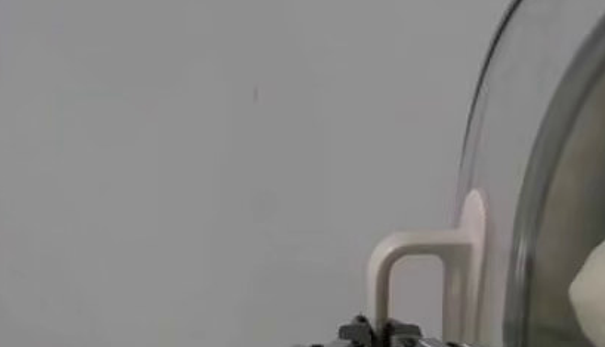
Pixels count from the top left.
[request] How far into the scene is point (360,154), counting from the camera in centimeters?
[reply] 52.4 cm
[request] I'd like the distance from the camera to point (252,335). [centimeters]
[reply] 52.8 cm
